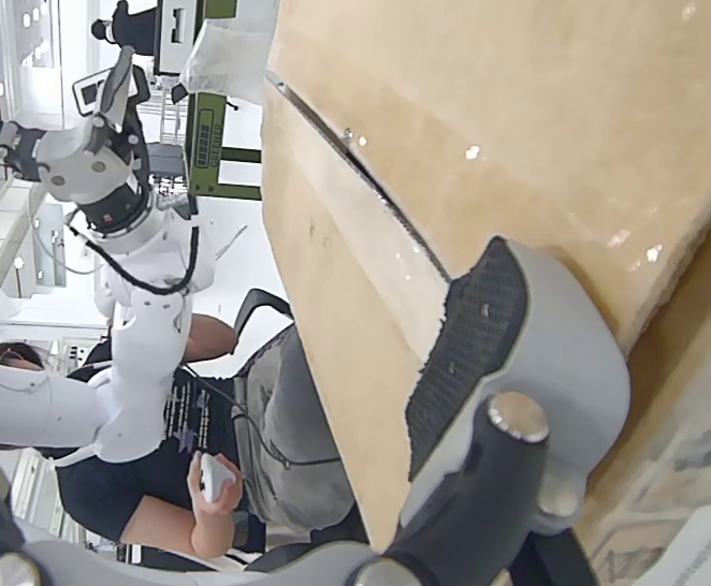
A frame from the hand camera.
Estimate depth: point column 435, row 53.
Roughly 13.9 centimeters.
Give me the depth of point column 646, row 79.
Approximately 8.4 centimeters.
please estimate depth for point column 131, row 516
Depth: 84.3 centimeters.
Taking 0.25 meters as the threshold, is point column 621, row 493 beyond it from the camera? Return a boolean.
false
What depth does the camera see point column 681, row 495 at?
Somewhere near 11.0 centimeters.
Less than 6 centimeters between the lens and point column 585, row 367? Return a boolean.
false
